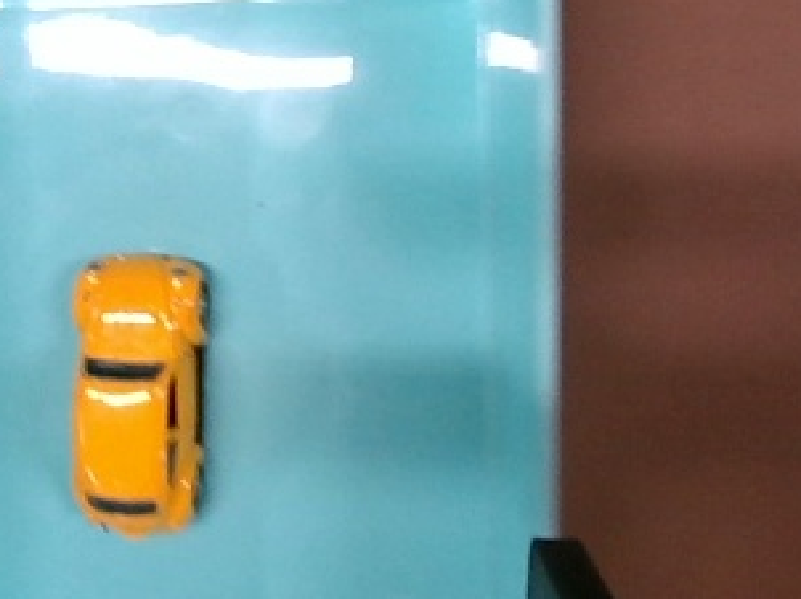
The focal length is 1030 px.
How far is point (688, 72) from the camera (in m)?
0.36
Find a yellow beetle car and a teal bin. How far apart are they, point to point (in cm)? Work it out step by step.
Yellow beetle car: pixel (139, 303), depth ~ 35.1 cm
Teal bin: pixel (293, 91), depth ~ 37.4 cm
Offset across the image ~ 9.1 cm
Depth offset = 37.4 - 35.1 = 2.3 cm
Distance = sqrt(offset across the image**2 + depth offset**2) = sqrt(9.1**2 + 2.3**2) = 9.4 cm
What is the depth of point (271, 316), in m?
0.38
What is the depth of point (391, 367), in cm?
38.0
